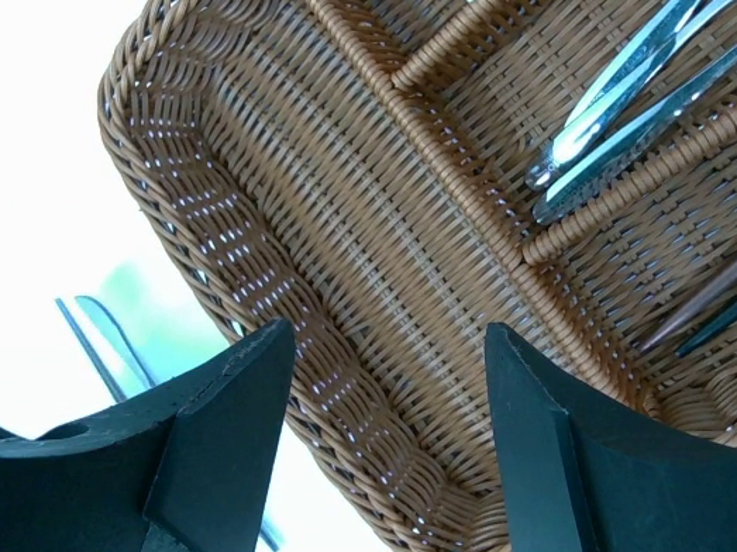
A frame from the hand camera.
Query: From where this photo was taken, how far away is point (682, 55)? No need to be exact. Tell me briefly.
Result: From the viewpoint of this photo, point (682, 55) is 0.21 m away.
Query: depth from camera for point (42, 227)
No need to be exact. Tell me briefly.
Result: Point (42, 227) lies at roughly 0.39 m from the camera.
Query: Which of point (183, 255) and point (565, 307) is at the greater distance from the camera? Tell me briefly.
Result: Out of point (183, 255) and point (565, 307), the one further from the camera is point (183, 255).
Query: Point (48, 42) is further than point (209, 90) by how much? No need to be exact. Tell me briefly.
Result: Taking point (209, 90) as the reference, point (48, 42) is farther away by 0.06 m.
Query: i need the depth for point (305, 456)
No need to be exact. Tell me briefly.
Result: The distance between the lens and point (305, 456) is 0.33 m.
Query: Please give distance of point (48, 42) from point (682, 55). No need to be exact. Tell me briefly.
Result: Straight-line distance, point (48, 42) to point (682, 55): 0.36 m.
